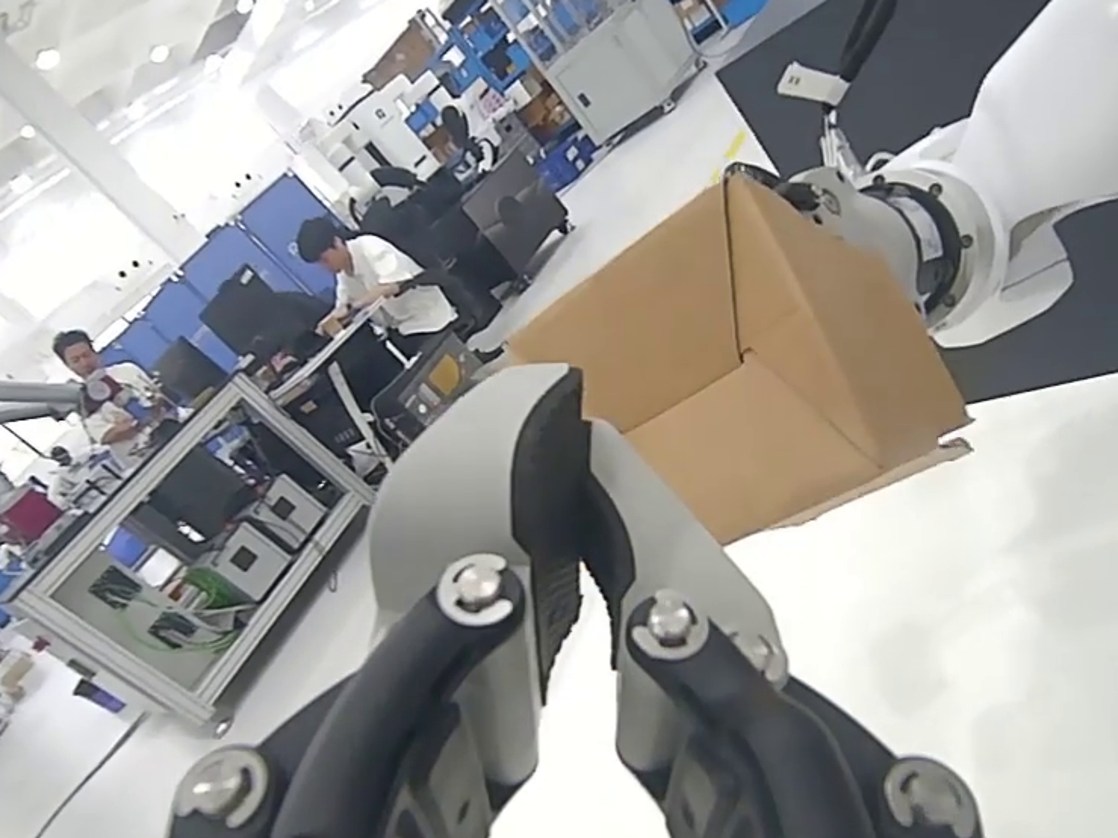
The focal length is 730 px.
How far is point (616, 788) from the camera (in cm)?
53.7
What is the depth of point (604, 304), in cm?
18.5
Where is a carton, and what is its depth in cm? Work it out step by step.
Pixel: (757, 369)
Edge pixels: (641, 237), (839, 503)
Apparent size = sqrt((839 - 641)^2 + (503 - 237)^2) = 332 px
Physical size: about 7.9 cm
Distance from the camera = focal length * physical size / apparent size = 730 * 7.9 / 332 = 17.4 cm
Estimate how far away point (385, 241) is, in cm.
364.9
